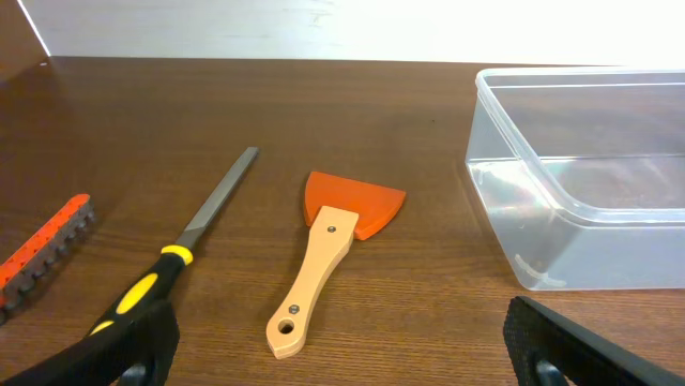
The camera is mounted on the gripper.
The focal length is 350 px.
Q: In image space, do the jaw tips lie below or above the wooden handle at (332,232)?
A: In the camera image, the jaw tips are below the wooden handle at (332,232).
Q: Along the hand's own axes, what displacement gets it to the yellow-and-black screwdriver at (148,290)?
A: Using the gripper's own axes, the move from the fingertips to the yellow-and-black screwdriver at (148,290) is 137 mm left, 95 mm down and 117 mm forward.
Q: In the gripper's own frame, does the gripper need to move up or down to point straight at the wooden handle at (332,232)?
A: For pointing at the wooden handle at (332,232), the required vertical shift in the gripper's frame is down.
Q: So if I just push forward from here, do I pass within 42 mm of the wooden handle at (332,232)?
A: no
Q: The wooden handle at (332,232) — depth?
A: Maybe 285 mm.
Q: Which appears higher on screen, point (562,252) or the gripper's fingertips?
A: Point (562,252) is higher in the camera image.
